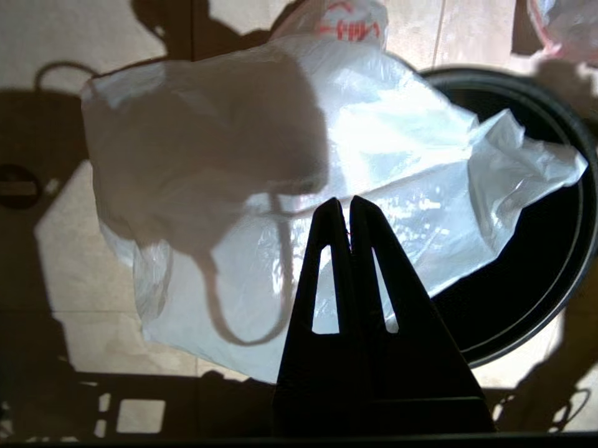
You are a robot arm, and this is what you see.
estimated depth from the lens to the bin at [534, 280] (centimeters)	36.4
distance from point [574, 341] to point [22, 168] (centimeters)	86.8
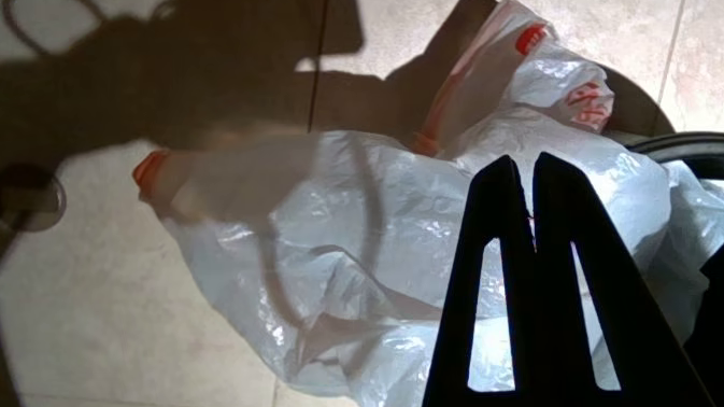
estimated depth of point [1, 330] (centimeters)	65.3
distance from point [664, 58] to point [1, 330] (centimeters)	61.9
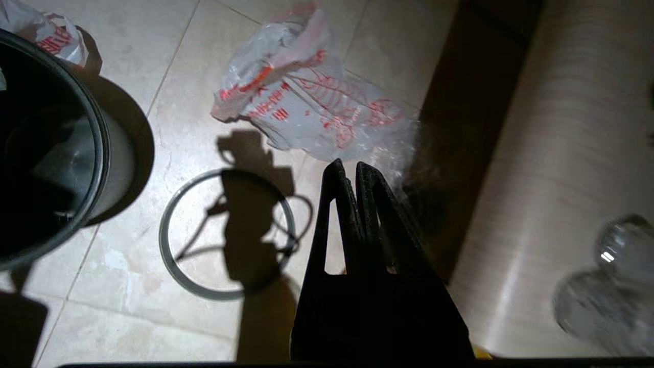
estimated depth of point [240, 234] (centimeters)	69.1
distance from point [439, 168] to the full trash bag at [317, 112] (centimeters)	37.2
